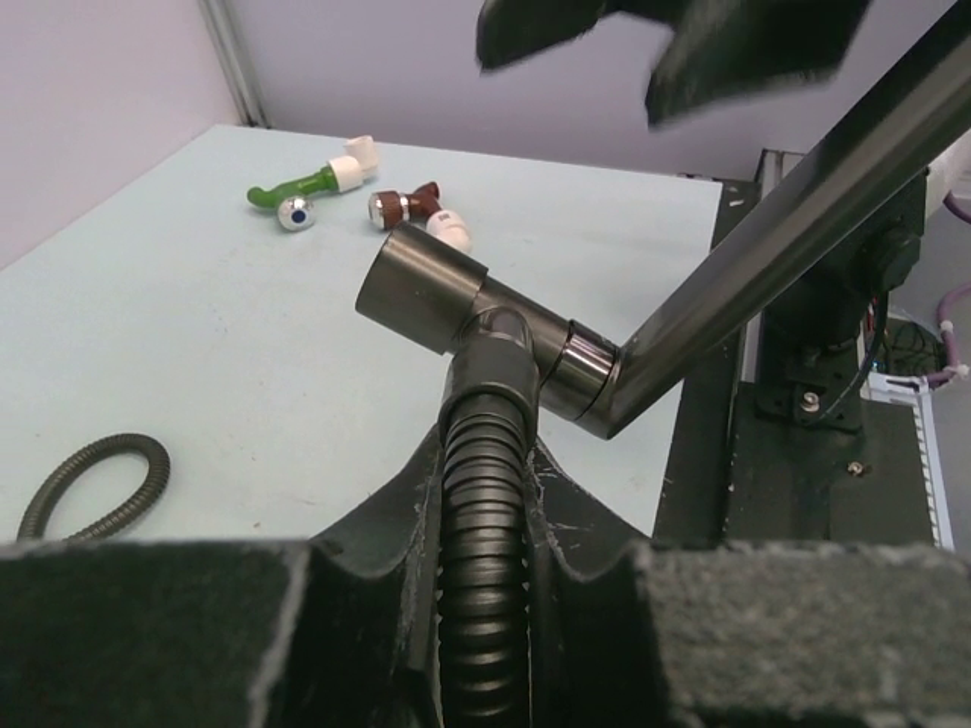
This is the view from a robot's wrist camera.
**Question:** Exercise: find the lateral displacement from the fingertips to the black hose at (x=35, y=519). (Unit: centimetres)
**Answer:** left: 30.6 cm

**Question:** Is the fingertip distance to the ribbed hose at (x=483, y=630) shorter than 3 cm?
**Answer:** no

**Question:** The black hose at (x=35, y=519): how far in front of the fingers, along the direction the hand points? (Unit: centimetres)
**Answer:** 9.4 cm

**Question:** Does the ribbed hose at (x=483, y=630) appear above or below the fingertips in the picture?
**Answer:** below

